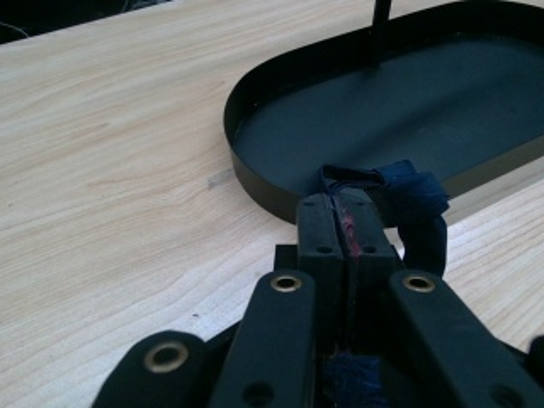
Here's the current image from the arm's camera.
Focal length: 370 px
The distance from the spot at pixel (x=67, y=133) to the black tray located at (x=274, y=192) is 0.181 meters.
For the spot at pixel (x=532, y=96) versus the black tray located at (x=274, y=192), the deeper object is the spot at pixel (x=532, y=96).
From the spot at pixel (x=429, y=351) to the spot at pixel (x=174, y=28) it is 0.398 meters.
The spot at pixel (x=429, y=351) appears at a camera distance of 0.054 meters.
The camera's distance to the spot at pixel (x=181, y=45) comes out to 0.354 meters.
Between the spot at pixel (x=111, y=201) and the spot at pixel (x=67, y=133), the one more in the foreground is the spot at pixel (x=111, y=201).
A string stretched from the spot at pixel (x=111, y=201) to the spot at pixel (x=532, y=96) would measure 0.316 meters.
The camera sees the spot at pixel (x=517, y=320) at a depth of 0.174 meters.
